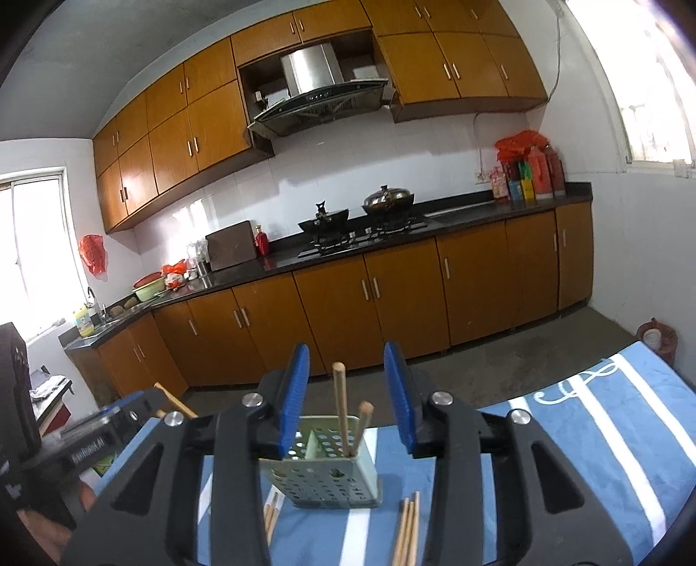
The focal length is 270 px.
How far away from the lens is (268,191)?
183.0 centimetres

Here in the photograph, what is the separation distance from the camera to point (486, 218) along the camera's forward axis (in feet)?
4.096

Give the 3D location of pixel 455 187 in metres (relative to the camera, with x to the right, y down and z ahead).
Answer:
(0.782, -0.690, 1.730)

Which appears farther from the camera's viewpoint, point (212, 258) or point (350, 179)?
point (212, 258)

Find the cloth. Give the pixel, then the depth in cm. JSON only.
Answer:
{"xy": [451, 500], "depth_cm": 4.3}

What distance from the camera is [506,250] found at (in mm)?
1283

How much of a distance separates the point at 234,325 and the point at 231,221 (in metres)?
0.867

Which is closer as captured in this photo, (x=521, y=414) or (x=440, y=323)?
(x=521, y=414)

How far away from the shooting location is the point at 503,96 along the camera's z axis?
1.173 m

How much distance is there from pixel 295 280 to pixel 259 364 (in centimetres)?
63.2

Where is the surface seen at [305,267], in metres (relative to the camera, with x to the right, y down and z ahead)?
(-0.218, -0.087, 1.383)

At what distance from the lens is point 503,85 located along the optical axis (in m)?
1.143

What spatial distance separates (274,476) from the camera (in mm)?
251

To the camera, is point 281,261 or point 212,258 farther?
point 212,258

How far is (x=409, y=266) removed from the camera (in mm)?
1348

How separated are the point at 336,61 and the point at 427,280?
146.1 centimetres

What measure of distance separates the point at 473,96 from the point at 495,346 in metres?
1.558

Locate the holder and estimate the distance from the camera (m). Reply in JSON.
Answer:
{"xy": [337, 488], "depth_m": 0.252}

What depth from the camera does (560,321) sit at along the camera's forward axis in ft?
4.484
